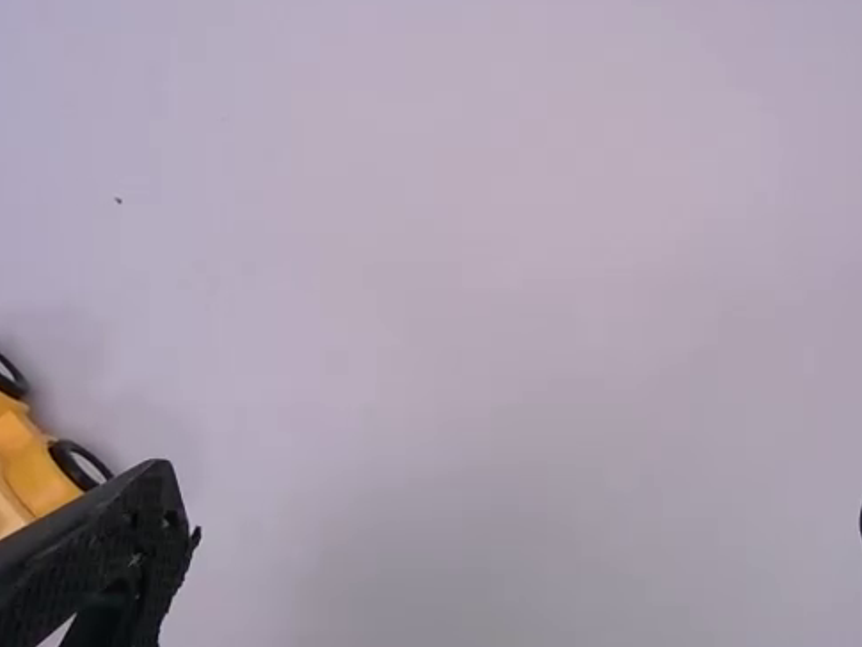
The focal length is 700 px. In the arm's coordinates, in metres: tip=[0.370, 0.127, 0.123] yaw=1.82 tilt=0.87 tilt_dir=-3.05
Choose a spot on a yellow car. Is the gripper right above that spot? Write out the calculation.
Yellow car: at (15, 473)
Where the gripper would land: (447, 521)
Offset right in the picture ≈ -0.129 m
Offset up in the picture ≈ 0.013 m
Picture right, in the arm's axes = (cos(yaw), sin(yaw)) = (cos(1.82), sin(1.82)) = (-0.247, 0.969)
Picture up, in the arm's axes = (-sin(yaw), cos(yaw)) = (-0.969, -0.247)
Move = offset right × picture right + offset up × picture up = -0.129 × (-0.247, 0.969) + 0.013 × (-0.969, -0.247) = (0.019, -0.128) m
Goal = tip + move = (0.370, 0.127) + (0.019, -0.128) = (0.389, -0.001) m
Distance to move = √(0.019² + (-0.128)²) = 0.129 m
Lined up (within 0.02 m)? 0.129 ≥ 0.02, so no
